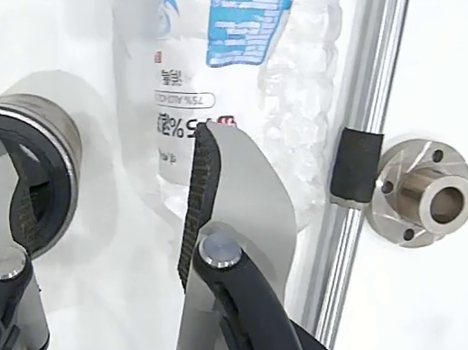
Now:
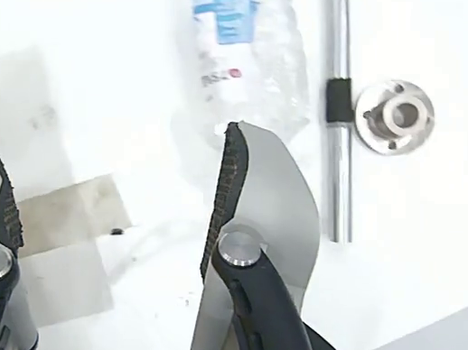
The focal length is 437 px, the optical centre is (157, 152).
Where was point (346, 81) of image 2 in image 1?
[376, 139]
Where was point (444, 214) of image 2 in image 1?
[450, 322]
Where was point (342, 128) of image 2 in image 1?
[355, 209]
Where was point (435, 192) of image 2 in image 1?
[447, 295]
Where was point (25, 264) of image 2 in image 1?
out of view
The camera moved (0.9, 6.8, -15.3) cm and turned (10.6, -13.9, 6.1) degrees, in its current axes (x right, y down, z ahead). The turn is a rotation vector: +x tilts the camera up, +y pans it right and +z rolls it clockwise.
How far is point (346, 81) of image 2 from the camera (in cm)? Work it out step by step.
Match in image 1: (376, 139)
Lens distortion: too large to triangulate
Estimated depth: about 32.2 cm
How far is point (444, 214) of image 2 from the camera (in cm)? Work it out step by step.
Match in image 1: (450, 322)
Lens distortion: too large to triangulate
Estimated depth: about 32.6 cm
